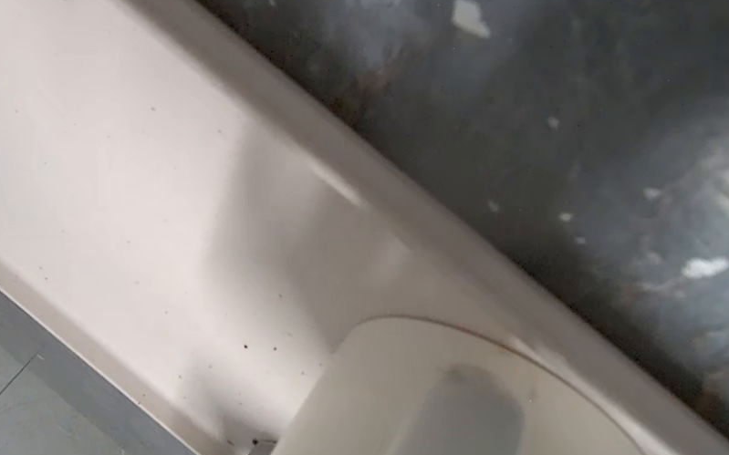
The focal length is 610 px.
Quick one: depth of the surface at (680, 327)? Tell me briefly.

Somewhere near 10 cm.

Tell me how far into the scene the surface at (122, 71) sits, measured from the camera. Answer in a sentence.

I'd estimate 13 cm.

Straight-line distance, the surface at (680, 327) to the surface at (655, 401)? Answer in a sentence.

It comes to 1 cm.

Looking at this photo, what's the depth of the surface at (223, 334)? Tell me briefly.

Looks like 22 cm.

What is the Euclidean distance between the surface at (572, 207) and the surface at (213, 195)? Tell me briefly.

9 cm or so.

I'm trying to figure out how much farther back the surface at (213, 195) is than the surface at (572, 207). Any idea? Tell me briefly.

Close to 5 cm.

How far from the camera would you say the surface at (655, 401) is? Tell me briefly.

Depth: 10 cm.

Depth of the surface at (110, 98) from the viewer? Tell me briefly.

Depth: 14 cm.

